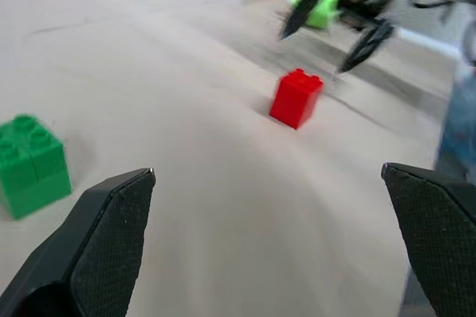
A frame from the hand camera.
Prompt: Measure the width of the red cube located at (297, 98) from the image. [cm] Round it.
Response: About 4 cm.

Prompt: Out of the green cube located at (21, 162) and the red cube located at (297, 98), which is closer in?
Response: That's the green cube.

